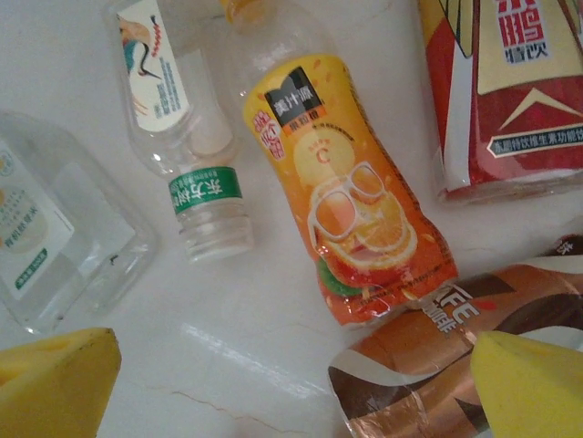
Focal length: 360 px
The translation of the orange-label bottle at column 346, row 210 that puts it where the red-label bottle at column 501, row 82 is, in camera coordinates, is 59 millimetres right, 50 millimetres up and 18 millimetres back.
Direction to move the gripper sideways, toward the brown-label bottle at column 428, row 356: right.
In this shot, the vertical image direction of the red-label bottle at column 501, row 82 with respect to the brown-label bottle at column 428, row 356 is up.
